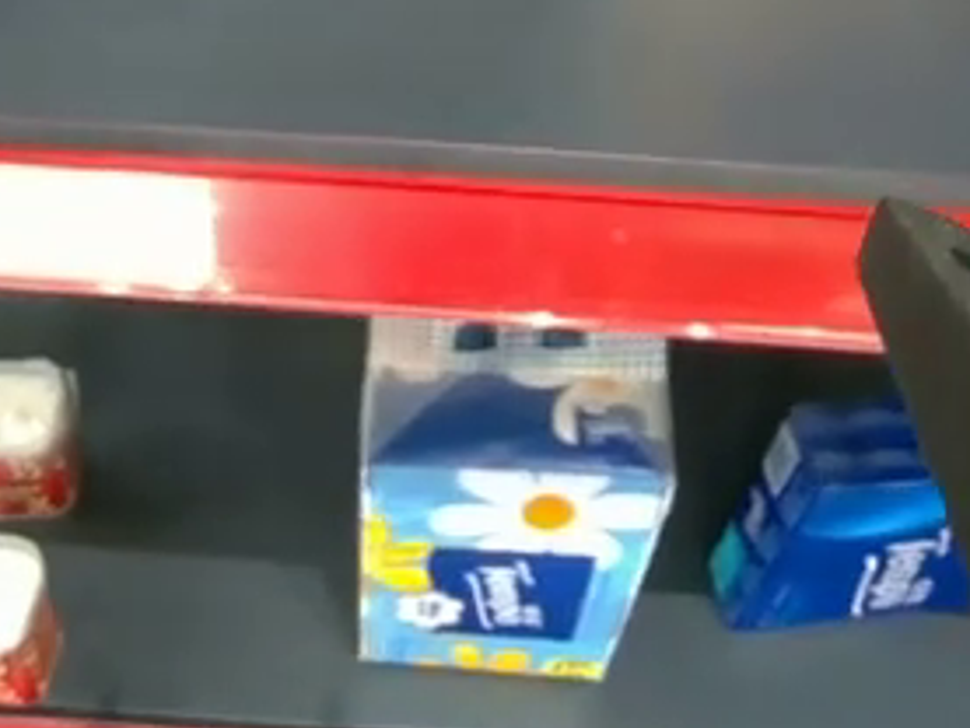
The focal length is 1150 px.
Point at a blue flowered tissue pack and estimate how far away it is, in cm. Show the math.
Location: (513, 414)
Edge pixels: (361, 489), (662, 510)
Apparent size = √((662 - 361)² + (510 - 489)²) = 302 px
Physical size ≈ 13.2 cm
Distance from the camera = focal length · physical size / apparent size = 1150 · 13.2 / 302 = 50.3 cm
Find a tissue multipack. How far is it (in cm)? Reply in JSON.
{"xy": [838, 551], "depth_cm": 58.9}
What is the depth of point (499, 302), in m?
0.31
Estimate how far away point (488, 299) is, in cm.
30.6
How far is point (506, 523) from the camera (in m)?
0.52
